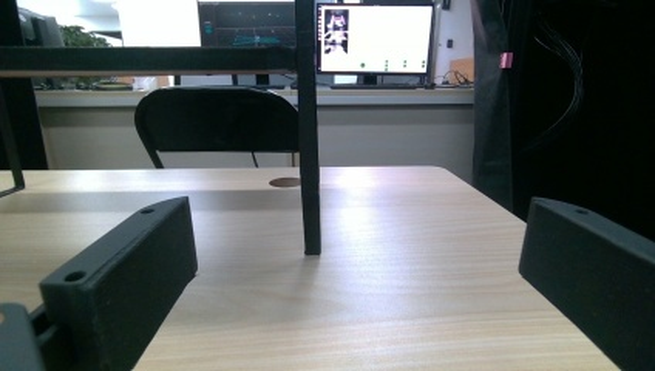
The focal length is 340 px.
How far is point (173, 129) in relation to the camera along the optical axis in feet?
2.590

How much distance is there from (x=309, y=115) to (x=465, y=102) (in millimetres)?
1479

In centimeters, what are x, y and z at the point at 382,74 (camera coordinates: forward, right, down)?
(178.7, 29.5, -58.6)

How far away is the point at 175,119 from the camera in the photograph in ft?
2.560

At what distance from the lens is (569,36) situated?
114.1 centimetres

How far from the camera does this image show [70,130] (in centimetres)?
146.0

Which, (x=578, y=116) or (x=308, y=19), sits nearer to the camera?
(x=308, y=19)

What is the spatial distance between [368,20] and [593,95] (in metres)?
1.057

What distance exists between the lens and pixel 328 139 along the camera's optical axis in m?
1.497

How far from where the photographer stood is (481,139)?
4.130ft

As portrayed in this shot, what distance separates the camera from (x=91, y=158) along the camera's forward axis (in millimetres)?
1507

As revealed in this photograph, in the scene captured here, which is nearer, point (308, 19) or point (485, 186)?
point (308, 19)

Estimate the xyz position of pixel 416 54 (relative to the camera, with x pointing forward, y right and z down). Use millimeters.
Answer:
(1735, 463, -675)

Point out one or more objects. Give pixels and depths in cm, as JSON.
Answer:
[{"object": "monitor", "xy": [374, 39], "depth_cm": 173.7}]

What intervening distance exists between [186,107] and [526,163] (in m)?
1.147

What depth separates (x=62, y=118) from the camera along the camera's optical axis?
4.729 ft

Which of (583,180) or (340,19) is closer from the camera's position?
(583,180)

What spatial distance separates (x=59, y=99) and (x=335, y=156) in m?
1.192
